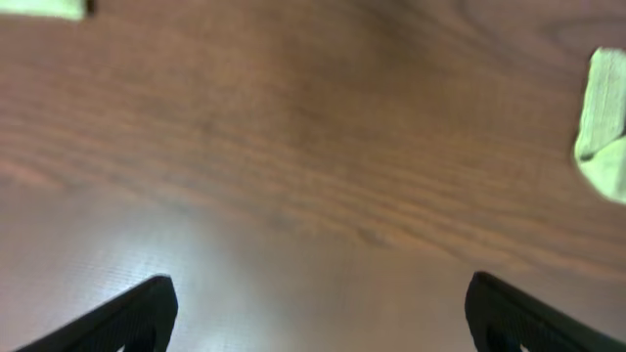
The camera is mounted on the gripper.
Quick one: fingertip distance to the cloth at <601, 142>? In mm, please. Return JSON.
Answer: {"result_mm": 382}
